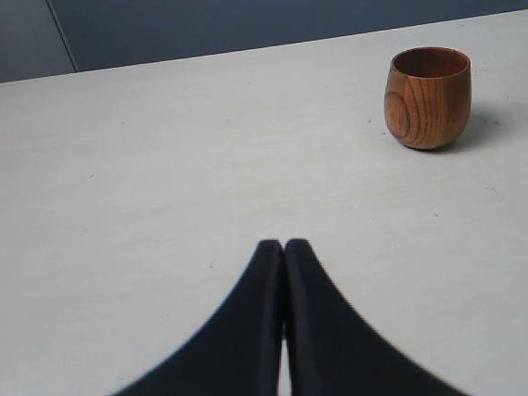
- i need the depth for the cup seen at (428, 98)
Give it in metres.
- about 0.413 m
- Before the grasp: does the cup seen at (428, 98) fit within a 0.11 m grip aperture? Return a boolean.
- true
